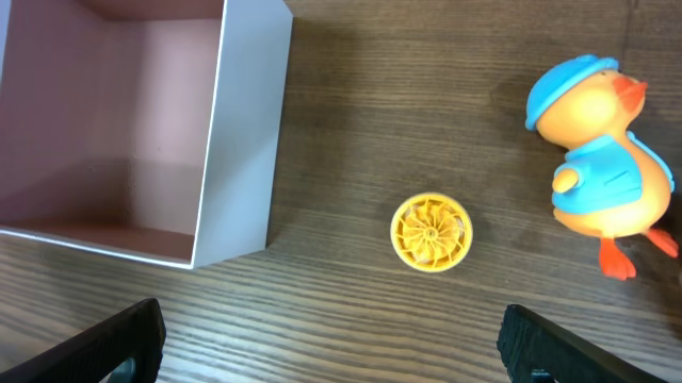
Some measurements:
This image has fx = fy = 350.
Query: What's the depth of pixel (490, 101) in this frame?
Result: 0.240 metres
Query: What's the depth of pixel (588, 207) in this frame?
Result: 0.183 metres
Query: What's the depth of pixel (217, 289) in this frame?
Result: 0.283 metres
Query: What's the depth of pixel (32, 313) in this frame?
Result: 0.328 metres
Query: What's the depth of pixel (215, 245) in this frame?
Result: 0.208 metres
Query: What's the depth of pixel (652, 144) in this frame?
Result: 0.216 metres
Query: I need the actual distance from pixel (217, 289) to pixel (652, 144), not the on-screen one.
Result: 0.324 metres
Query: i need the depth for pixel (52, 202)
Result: 0.280 metres
